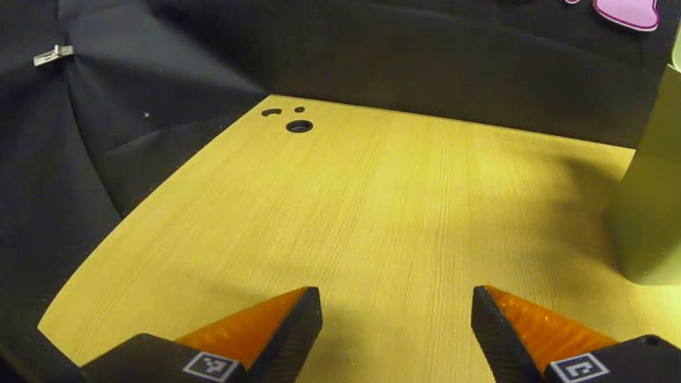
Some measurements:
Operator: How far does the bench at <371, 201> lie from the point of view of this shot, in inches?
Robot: 17.9 in from the camera.
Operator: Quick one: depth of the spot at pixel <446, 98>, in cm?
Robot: 58.8 cm.
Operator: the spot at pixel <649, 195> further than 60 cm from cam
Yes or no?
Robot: No.
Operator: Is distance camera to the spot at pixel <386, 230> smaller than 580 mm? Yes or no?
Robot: Yes.
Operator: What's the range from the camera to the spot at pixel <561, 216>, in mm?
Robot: I'd say 411 mm.
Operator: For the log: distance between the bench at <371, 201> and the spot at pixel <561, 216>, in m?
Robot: It's about 0.297 m.
